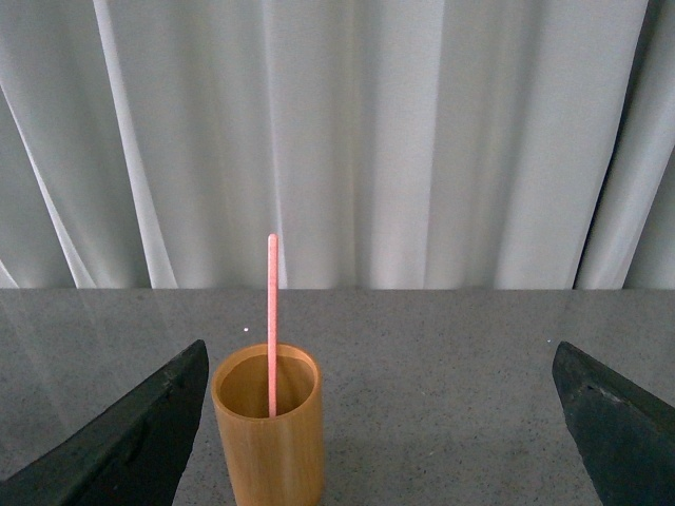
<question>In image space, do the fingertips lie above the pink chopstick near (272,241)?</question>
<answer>No.</answer>
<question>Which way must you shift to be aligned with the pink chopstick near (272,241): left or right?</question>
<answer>Left.</answer>
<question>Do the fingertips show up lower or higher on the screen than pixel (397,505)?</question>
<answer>Higher.</answer>
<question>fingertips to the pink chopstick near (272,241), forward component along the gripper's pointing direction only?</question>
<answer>Approx. 22.2 centimeters.</answer>
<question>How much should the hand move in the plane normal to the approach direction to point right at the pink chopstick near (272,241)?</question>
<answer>Left 6.1 centimeters / down 8.7 centimeters.</answer>
